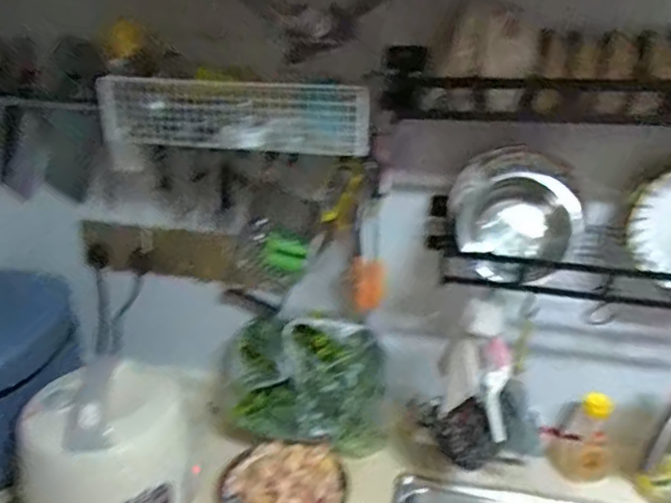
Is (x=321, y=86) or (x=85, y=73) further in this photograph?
(x=85, y=73)

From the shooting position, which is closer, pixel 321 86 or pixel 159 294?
pixel 321 86

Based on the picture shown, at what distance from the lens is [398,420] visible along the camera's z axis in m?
1.03

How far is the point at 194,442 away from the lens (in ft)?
2.81

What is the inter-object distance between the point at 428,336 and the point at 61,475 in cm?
59.4

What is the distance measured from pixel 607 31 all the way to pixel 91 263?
91.6 cm

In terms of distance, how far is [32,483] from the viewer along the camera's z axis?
729 millimetres

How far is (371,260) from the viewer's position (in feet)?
2.86

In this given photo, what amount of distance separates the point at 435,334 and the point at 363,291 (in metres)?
0.18

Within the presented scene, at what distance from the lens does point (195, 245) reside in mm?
1031

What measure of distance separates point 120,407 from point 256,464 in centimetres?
25.2

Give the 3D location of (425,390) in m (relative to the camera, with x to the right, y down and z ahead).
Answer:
(0.159, 0.248, 1.032)

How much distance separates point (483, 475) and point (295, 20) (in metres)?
0.78

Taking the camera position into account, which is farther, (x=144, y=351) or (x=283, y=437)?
(x=144, y=351)

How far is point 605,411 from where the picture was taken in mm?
911

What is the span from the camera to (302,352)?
0.95m

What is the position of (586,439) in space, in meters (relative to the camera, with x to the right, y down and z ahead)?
(0.391, 0.294, 0.909)

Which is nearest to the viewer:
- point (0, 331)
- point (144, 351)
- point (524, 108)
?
point (524, 108)

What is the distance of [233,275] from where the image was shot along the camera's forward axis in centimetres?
102.6

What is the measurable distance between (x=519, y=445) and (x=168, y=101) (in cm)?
77.8

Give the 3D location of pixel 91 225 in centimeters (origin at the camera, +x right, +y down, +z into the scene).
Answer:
(-43.3, -4.7, 102.7)

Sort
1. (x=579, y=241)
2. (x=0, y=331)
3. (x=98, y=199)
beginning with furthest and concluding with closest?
1. (x=98, y=199)
2. (x=0, y=331)
3. (x=579, y=241)

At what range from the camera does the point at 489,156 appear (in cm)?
79.9
